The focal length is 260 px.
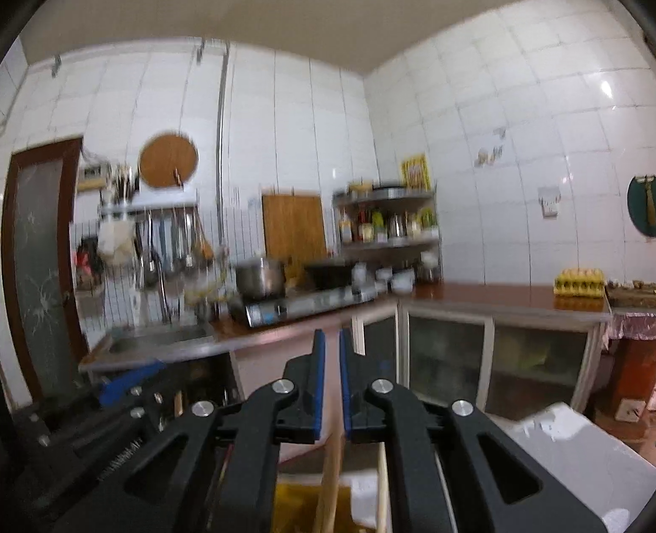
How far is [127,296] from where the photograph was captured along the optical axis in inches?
43.26

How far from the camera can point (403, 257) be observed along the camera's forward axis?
194.1 cm

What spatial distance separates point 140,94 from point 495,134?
226.9 cm

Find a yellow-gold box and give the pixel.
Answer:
(300, 511)

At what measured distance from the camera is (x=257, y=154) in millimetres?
1536

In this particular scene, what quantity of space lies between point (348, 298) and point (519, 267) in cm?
107.7

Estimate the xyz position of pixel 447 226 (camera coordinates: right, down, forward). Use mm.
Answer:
(842, -282, 1692)

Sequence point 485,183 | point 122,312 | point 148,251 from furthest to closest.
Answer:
point 485,183, point 122,312, point 148,251

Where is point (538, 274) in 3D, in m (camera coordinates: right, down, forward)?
(1.251, 0.046, 1.175)

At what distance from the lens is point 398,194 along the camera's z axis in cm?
167.0

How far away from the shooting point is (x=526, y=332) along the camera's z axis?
2.757ft

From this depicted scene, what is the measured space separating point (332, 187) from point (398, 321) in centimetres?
107.3

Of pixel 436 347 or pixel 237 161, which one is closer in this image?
pixel 436 347

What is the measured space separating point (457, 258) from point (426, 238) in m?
0.264

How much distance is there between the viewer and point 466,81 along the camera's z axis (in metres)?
1.303

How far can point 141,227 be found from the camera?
1098mm

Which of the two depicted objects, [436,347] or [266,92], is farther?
[266,92]

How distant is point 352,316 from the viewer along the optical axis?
1.209 meters
